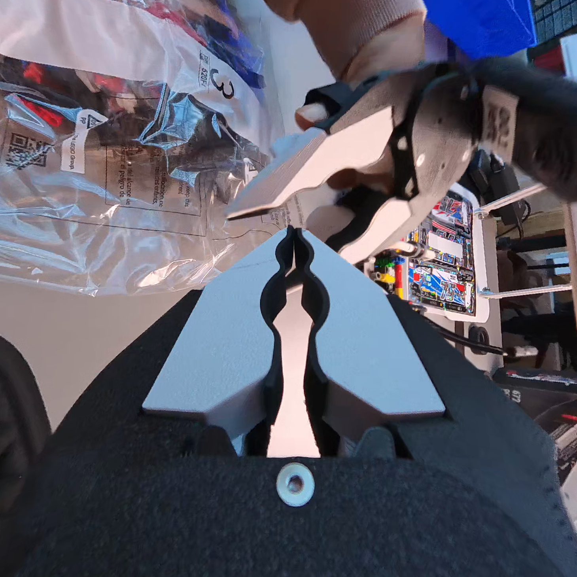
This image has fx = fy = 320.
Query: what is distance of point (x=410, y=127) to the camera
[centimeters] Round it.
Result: 17 cm
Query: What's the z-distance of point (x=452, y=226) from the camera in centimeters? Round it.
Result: 47 cm
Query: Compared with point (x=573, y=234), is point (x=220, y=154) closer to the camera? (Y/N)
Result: Y
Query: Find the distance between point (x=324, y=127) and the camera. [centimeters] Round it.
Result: 15 cm
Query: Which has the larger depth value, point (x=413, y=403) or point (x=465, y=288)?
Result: point (x=465, y=288)
